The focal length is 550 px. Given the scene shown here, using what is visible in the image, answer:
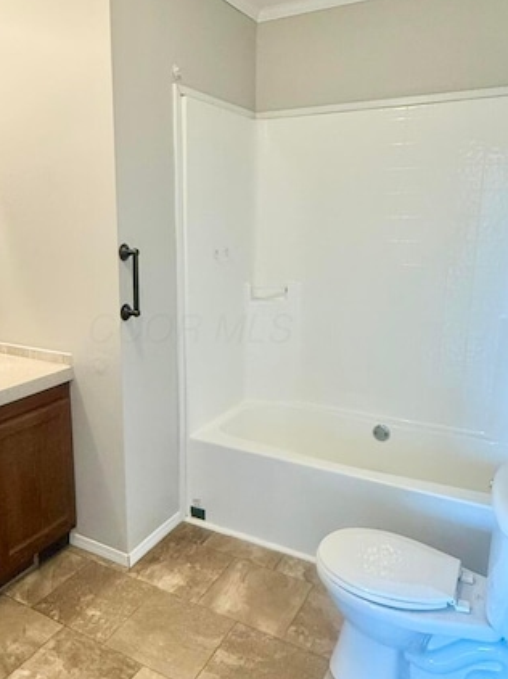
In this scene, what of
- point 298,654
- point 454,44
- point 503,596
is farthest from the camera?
point 454,44

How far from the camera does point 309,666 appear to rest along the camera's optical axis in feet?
6.24

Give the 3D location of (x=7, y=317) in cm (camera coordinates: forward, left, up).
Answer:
(239, 113, 10)

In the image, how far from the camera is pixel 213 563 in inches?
95.0

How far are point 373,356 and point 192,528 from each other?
127 centimetres

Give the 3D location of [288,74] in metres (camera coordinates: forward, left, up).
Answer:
(2.89, -0.16, 1.38)

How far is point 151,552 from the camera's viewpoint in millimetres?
2456

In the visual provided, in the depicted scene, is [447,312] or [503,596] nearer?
[503,596]

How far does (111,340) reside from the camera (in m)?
2.15

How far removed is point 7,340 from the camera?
2.42m

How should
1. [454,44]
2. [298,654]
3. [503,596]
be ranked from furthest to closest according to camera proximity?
1. [454,44]
2. [298,654]
3. [503,596]

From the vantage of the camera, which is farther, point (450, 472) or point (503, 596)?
point (450, 472)

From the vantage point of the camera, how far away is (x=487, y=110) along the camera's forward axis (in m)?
2.56

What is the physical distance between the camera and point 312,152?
2.92 meters

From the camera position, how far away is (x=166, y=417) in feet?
8.22

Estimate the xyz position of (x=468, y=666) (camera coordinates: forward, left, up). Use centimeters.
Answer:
(171, -60, -94)

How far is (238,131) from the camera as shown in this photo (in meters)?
2.82

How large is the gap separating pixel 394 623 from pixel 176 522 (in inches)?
50.0

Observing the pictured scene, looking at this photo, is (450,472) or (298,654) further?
(450,472)

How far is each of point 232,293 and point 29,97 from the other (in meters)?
1.37

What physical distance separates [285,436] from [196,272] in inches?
43.3

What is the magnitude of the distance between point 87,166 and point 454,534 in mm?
1982

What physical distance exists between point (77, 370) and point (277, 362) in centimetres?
127
